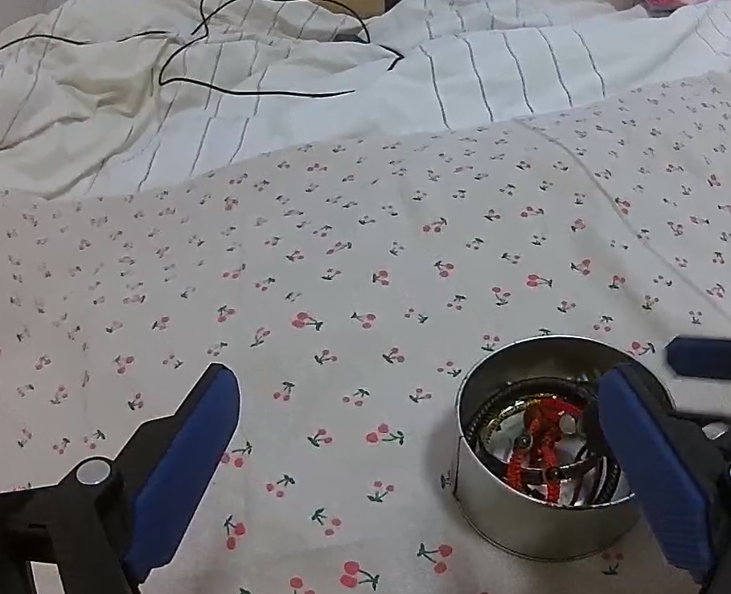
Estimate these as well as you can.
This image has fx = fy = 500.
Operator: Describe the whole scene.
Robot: A round metal tin holding bracelets and dark bands sits on a pale sheet printed with small red cherries. Two blue-padded gripper fingers come in from the lower left and right, with one partly over the tin. Behind, there is a rumpled white striped cover with a thin black cable lying on it.
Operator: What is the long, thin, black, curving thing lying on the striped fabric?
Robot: A cable
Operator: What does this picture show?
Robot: A gripper with blue pads is at an open round tin of bracelets on a cherry-patterned sheet.
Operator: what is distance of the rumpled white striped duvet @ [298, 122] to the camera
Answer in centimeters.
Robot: About 53.4 centimetres.
